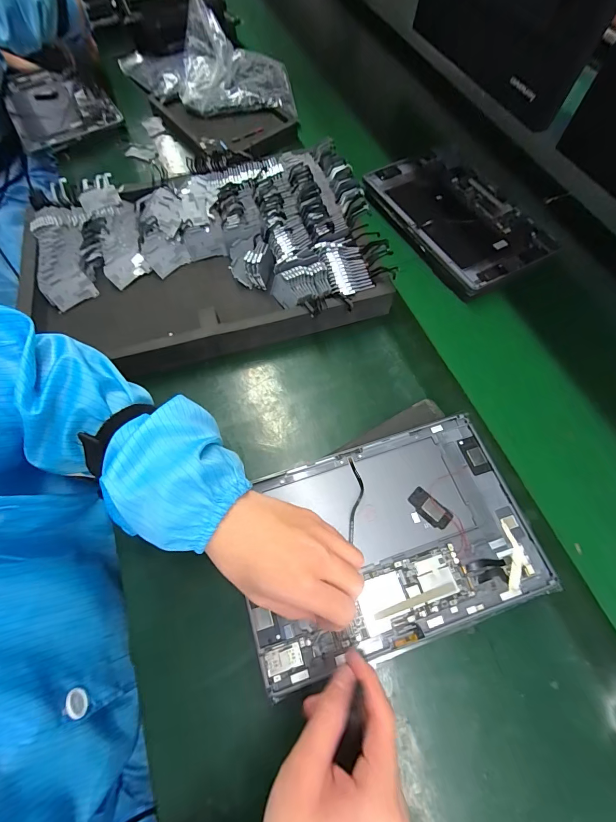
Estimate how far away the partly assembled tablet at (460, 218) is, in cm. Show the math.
Endpoints: (398, 161), (513, 276)
Real span ≈ 23.3 cm
Apparent span = √((513 − 398)² + (276 − 161)²) = 163 px
Focal length ≈ 350 px
Depth = focal length × real span ÷ apparent span = 350 × 23.3 ÷ 163 = 50.0 cm
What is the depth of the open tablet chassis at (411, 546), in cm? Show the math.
Endpoints: (247, 614), (518, 507)
Real span ≈ 26.2 cm
Apparent span = √((518 − 247)² + (614 − 507)²) = 291 px
Depth = focal length × real span ÷ apparent span = 350 × 26.2 ÷ 291 = 31.5 cm
